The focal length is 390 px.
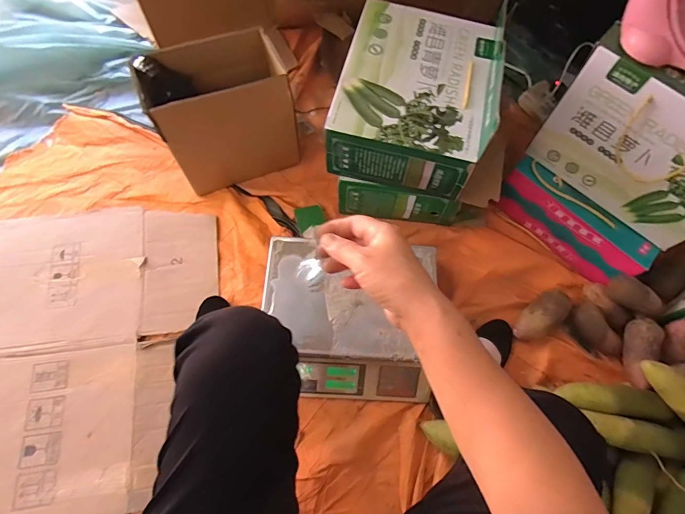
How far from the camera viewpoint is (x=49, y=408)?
76.3 centimetres

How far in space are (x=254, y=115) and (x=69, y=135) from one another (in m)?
0.545

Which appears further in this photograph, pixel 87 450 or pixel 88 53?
pixel 88 53

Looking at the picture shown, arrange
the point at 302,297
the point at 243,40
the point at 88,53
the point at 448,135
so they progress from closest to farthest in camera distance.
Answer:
the point at 448,135, the point at 302,297, the point at 243,40, the point at 88,53

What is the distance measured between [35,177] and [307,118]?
663mm

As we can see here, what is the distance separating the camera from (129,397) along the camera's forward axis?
0.772 m

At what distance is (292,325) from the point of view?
2.404 feet

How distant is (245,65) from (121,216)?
1.439 feet

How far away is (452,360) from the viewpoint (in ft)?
0.956

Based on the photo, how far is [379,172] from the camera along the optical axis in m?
0.756

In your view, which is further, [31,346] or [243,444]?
[31,346]

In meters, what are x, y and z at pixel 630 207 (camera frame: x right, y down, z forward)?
(0.580, -0.098, 0.751)

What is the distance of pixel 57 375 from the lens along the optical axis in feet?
2.591

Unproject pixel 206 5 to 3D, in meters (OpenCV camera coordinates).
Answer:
(-0.367, -0.686, 1.108)

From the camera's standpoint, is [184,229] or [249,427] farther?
[184,229]

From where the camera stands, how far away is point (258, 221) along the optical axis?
2.988 feet

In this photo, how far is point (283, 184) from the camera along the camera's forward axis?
943mm

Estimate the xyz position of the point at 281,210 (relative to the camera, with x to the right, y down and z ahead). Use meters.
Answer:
(-0.140, -0.108, 0.924)

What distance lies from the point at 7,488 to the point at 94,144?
74.8 centimetres

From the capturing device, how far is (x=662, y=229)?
733mm

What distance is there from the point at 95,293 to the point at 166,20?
0.700 m

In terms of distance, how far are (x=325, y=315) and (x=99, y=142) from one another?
2.443ft

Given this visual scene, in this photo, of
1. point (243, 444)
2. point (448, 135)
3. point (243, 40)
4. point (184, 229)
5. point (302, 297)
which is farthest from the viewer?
point (184, 229)
